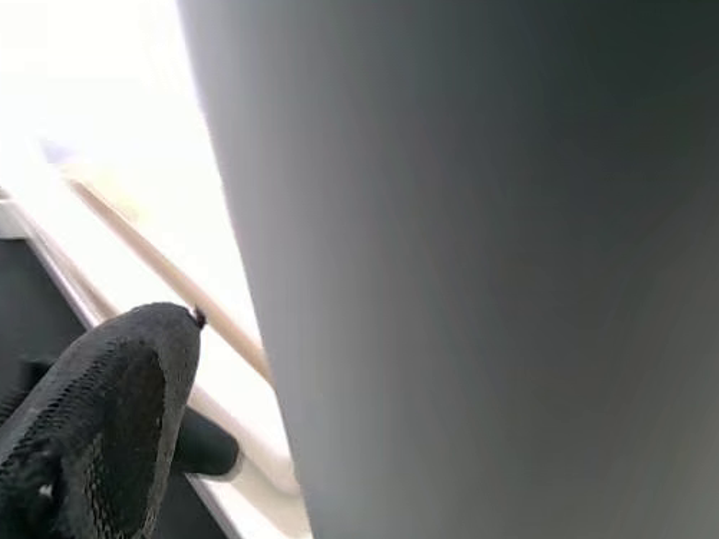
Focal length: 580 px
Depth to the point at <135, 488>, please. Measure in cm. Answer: 6.9 cm
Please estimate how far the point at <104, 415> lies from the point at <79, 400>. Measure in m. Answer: 0.003 m
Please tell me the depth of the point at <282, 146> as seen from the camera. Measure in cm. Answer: 3.9 cm
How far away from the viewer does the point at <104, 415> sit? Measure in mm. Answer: 66 mm
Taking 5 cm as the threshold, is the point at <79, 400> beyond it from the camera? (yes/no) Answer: yes
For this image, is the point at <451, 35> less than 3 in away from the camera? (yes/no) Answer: yes
